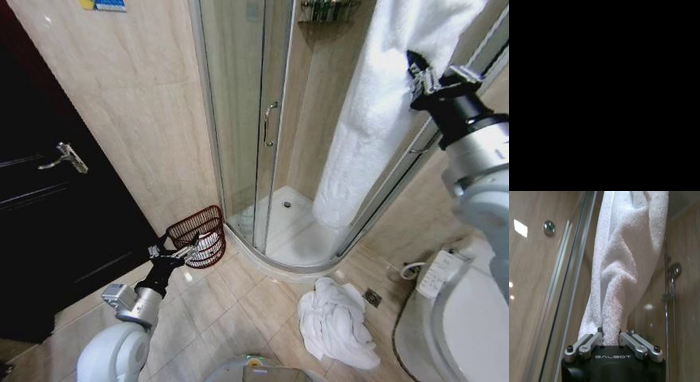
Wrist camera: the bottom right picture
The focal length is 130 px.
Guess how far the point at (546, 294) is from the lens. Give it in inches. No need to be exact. 35 in
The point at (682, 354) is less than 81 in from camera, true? yes
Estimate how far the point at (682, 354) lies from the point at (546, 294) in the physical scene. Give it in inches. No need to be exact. 37 in
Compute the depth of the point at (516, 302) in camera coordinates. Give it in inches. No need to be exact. 31 in
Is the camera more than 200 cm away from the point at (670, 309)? no
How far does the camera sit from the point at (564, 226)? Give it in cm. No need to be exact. 107 cm
